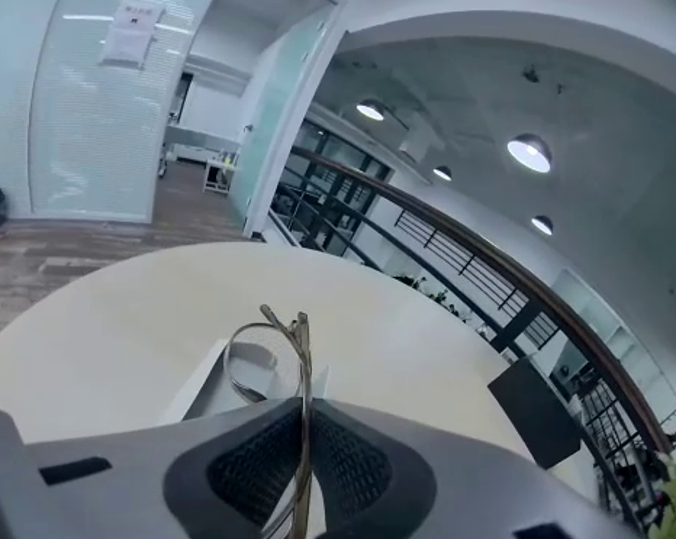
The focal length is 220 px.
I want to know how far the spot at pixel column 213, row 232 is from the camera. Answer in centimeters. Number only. 192.8
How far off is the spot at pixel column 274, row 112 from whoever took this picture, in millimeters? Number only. 1774
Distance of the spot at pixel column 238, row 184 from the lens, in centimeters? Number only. 235.0
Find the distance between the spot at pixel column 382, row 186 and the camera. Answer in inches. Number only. 47.1
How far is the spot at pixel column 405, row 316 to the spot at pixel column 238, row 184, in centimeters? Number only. 255.5
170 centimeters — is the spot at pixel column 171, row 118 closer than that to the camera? no
